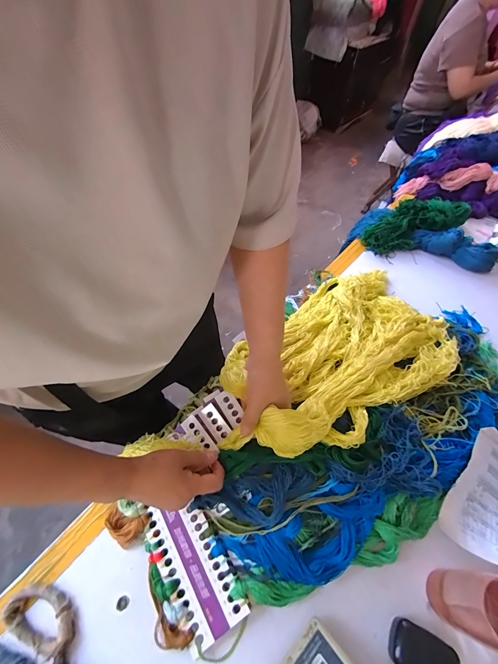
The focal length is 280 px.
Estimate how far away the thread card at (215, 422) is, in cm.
47.2
